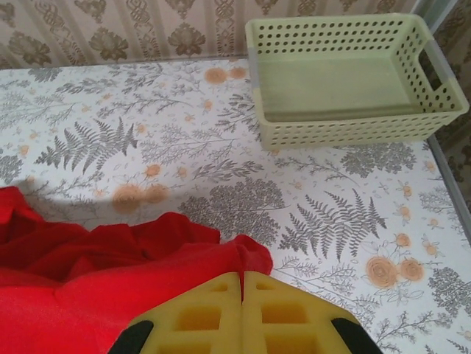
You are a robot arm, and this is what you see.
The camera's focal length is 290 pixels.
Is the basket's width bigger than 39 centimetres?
No.
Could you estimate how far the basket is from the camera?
50.9 centimetres.
